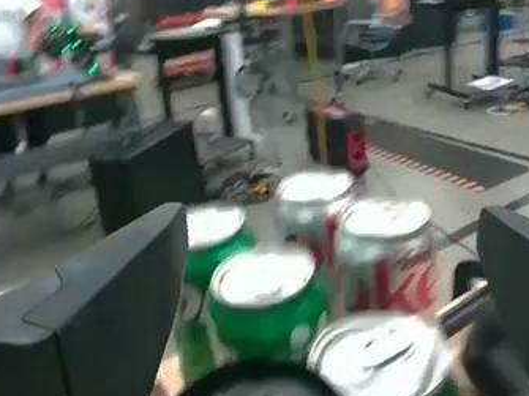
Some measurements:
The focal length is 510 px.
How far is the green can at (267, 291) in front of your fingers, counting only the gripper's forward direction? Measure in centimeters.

Around 11.8 centimeters forward.

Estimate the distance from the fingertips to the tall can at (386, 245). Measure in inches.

The gap is 7.8 inches.

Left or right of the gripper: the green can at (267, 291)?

Looks like left.

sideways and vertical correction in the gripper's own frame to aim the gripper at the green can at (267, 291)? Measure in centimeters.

It's 2.0 centimeters left and 10.4 centimeters down.

